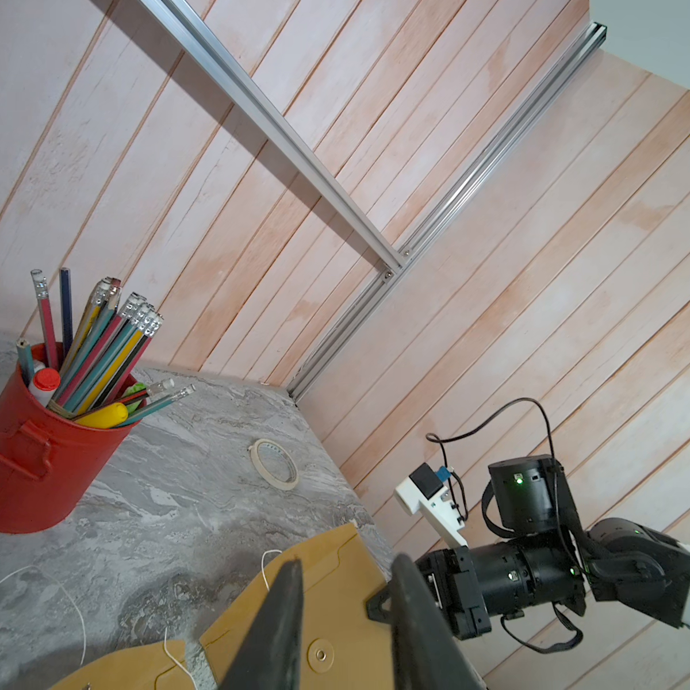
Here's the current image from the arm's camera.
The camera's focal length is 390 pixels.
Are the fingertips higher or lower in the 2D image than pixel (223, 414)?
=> In the 2D image, the fingertips appear lower than pixel (223, 414).
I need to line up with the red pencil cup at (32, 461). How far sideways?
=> I'd say 22.6 centimetres to the left.
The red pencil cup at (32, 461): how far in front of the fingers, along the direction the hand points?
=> Roughly 15.3 centimetres.
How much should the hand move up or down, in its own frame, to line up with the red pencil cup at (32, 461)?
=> Go 10.2 centimetres down.
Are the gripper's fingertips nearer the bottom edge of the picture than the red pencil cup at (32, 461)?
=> Yes.
